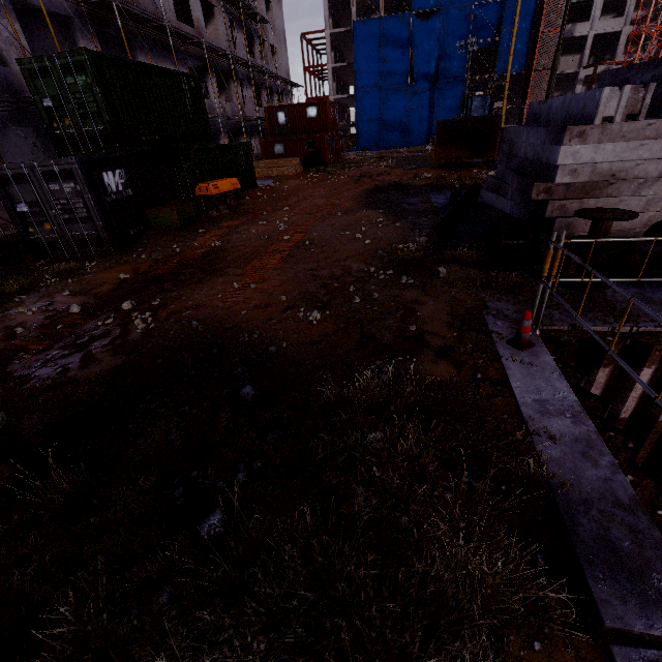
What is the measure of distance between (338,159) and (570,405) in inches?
1454

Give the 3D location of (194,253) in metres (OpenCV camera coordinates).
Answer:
(-3.89, -2.20, 9.47)

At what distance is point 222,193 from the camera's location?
13.7 m

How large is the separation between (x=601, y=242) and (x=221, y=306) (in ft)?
22.5

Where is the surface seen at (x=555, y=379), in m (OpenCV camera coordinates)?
(2.57, 0.55, 3.78)

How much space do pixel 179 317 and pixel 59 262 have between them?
6140mm

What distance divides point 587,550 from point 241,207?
53.1ft

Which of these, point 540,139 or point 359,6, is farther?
point 359,6

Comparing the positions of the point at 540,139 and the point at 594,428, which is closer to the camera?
the point at 594,428

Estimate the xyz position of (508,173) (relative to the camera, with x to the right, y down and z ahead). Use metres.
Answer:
(4.46, -3.97, 8.33)

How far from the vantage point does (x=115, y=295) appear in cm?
755

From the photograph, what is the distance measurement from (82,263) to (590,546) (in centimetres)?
1158

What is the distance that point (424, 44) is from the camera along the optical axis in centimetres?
4650

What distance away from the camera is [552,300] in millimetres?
5371

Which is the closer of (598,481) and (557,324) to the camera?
(598,481)

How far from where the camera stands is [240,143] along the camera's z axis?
17938 mm

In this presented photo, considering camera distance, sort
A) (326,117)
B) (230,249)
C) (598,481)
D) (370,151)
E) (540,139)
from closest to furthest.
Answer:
1. (598,481)
2. (540,139)
3. (230,249)
4. (326,117)
5. (370,151)

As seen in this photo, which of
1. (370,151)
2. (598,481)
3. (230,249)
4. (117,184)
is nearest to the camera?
(598,481)

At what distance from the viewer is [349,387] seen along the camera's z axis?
3785 mm

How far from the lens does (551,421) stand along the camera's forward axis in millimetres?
3260

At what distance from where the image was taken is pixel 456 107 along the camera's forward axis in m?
49.7

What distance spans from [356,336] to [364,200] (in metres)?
11.1

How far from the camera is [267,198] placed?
17984 mm
